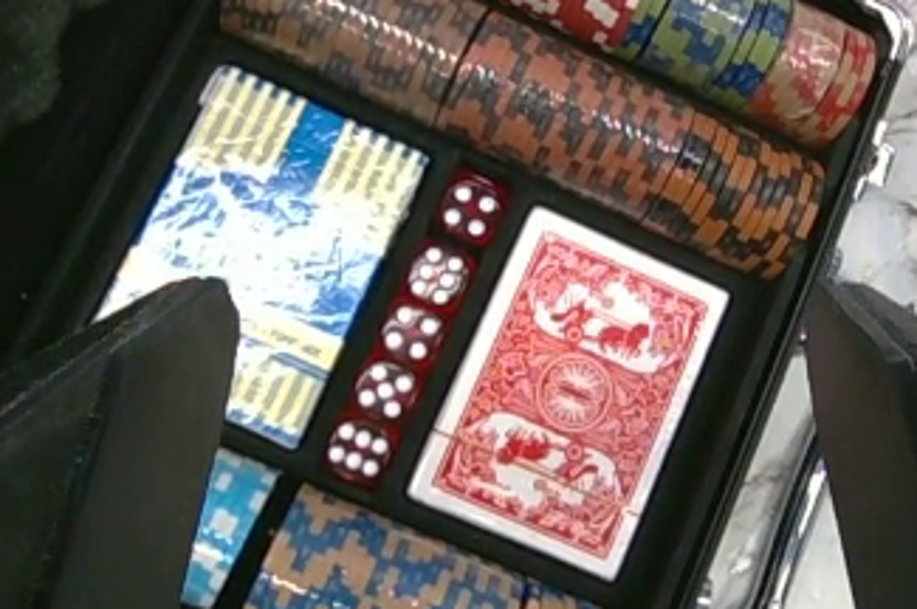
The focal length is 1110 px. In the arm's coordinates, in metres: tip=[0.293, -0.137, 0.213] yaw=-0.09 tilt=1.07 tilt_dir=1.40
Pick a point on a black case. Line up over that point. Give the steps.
Black case: pixel (80, 176)
Spot straight below the gripper: (446, 345)
Error right in the picture ~ -0.100 m
Error up in the picture ~ 0.043 m
Picture right, in the arm's axes = (cos(yaw), sin(yaw)) = (cos(-0.09), sin(-0.09)) = (0.996, -0.090)
Picture up, in the arm's axes = (-sin(yaw), cos(yaw)) = (0.090, 0.996)
Move = error right * picture right + error up * picture up = -0.100 * (0.996, -0.090) + 0.043 * (0.090, 0.996) = (-0.096, 0.052) m
New position = tip + move = (0.293, -0.137) + (-0.096, 0.052) = (0.197, -0.085) m
Distance to move = sqrt((-0.096)**2 + 0.052**2) = 0.109 m
Lined up before moving (within 0.02 m)? 0.109 >= 0.02, so no
